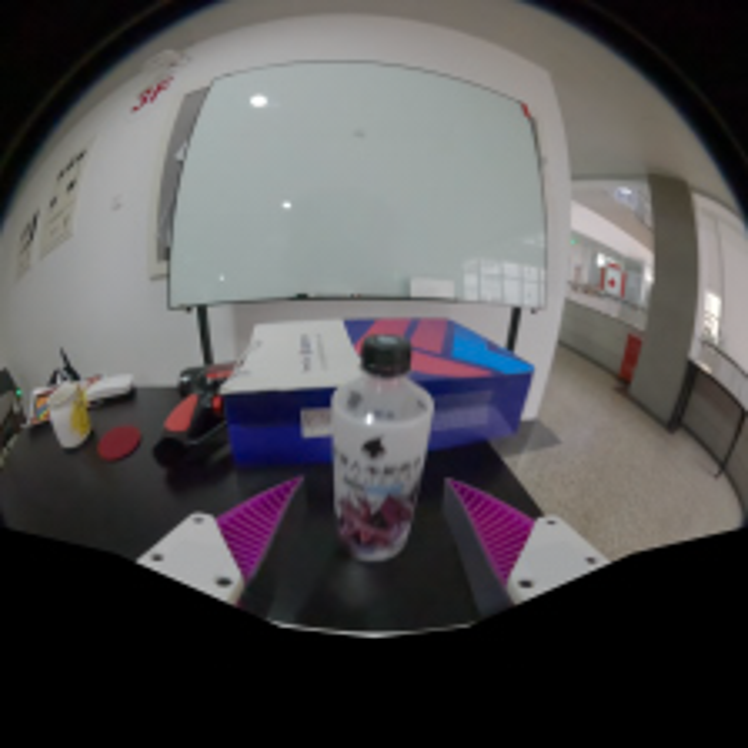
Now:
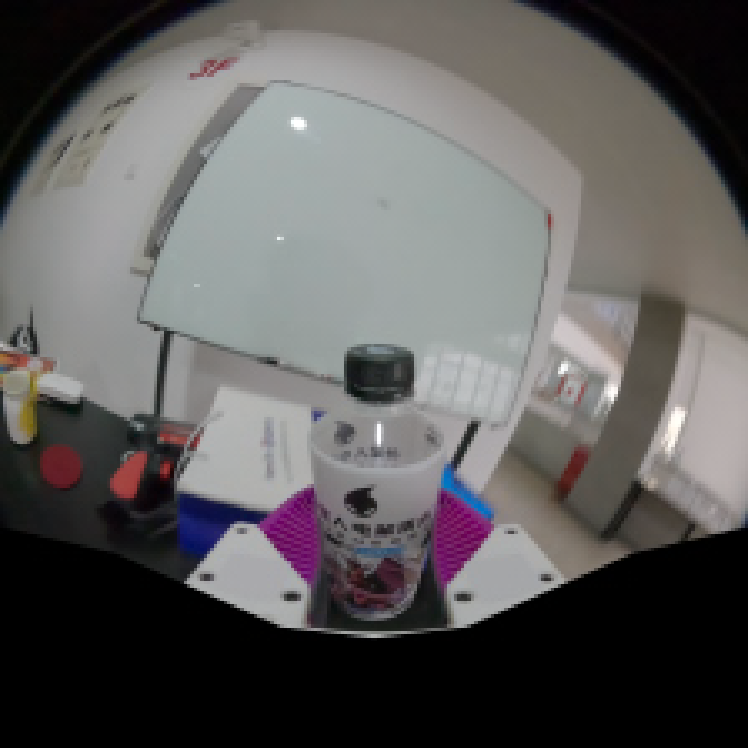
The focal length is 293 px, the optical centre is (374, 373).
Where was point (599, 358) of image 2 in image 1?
[631, 247]
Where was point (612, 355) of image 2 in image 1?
[642, 242]
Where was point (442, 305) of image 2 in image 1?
[446, 205]
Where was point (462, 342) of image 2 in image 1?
[477, 234]
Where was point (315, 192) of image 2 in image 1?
[293, 145]
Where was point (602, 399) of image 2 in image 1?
[644, 286]
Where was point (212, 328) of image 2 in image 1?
[239, 289]
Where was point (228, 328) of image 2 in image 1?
[254, 283]
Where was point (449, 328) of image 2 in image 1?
[460, 225]
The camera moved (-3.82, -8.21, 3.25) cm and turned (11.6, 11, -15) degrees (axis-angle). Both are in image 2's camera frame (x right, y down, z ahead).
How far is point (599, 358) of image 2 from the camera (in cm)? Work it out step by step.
Same point in image 1: (631, 247)
Lens distortion: too large to triangulate
Depth by eye ≈ 340.3 cm
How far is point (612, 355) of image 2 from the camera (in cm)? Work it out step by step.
Same point in image 1: (642, 242)
Lens distortion: too large to triangulate
Depth by eye ≈ 319.3 cm
